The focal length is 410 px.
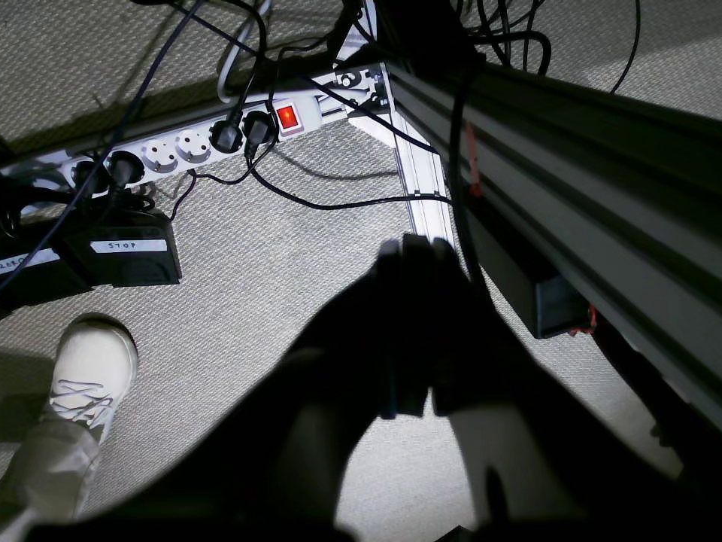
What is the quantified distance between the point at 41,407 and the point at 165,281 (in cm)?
37.7

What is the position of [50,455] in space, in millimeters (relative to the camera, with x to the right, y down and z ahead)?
(-464, 279, 665)

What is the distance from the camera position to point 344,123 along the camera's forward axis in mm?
566

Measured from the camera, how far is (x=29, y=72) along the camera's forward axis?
0.539 m

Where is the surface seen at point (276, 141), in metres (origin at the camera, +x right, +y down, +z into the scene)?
(-0.107, -0.167, 0.548)

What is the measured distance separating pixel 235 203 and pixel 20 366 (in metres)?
0.477

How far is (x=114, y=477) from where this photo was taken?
0.899m

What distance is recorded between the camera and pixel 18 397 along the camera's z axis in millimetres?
775

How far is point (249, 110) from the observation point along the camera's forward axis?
52.9 cm

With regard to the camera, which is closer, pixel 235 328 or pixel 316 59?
pixel 316 59

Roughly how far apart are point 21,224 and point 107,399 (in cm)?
30.1

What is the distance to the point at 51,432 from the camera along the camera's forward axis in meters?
0.687

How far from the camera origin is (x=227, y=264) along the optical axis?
0.665m

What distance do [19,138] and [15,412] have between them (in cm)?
50.5

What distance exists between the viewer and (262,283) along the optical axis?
0.684 m

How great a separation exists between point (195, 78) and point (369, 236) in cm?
30.9

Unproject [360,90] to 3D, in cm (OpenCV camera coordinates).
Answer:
(0.2, -22.8, 52.2)

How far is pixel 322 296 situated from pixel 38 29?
48.4 centimetres

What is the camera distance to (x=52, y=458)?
66.5cm

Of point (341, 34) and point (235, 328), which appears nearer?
point (341, 34)
